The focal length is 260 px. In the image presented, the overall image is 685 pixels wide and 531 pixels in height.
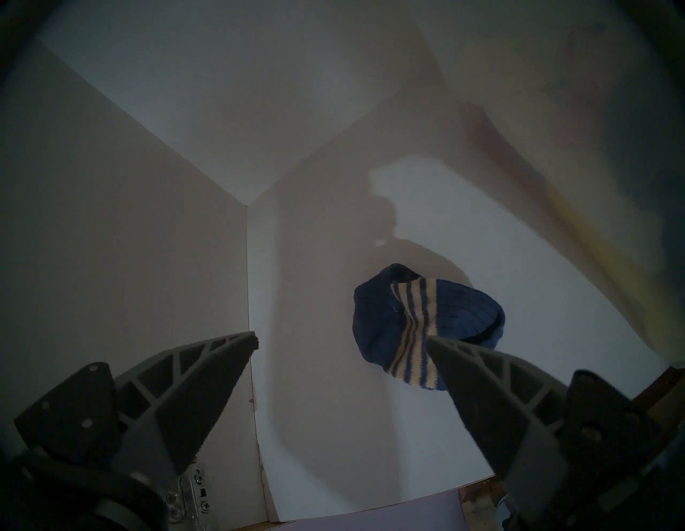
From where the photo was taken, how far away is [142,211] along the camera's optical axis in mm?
308

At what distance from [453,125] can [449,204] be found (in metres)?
0.132

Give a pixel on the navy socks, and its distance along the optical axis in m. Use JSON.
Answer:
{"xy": [418, 319], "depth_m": 0.192}

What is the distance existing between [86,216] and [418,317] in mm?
350

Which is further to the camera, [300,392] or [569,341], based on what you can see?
[300,392]

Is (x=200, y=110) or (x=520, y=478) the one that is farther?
(x=200, y=110)

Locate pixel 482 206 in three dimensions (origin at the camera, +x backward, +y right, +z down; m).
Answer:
(-0.258, 0.146, -0.060)

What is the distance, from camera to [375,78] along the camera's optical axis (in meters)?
0.412

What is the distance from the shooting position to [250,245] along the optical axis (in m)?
0.474

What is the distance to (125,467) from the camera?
0.140 feet

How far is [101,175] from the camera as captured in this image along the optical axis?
0.269 metres

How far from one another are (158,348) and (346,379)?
0.668 ft

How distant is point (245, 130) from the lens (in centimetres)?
42.4

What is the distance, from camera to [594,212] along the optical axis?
154 mm

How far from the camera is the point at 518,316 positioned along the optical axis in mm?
199

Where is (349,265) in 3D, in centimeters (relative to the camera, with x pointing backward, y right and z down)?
(-32.4, 1.2, 0.1)

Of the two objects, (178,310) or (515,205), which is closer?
(515,205)

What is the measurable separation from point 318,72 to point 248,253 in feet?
1.069
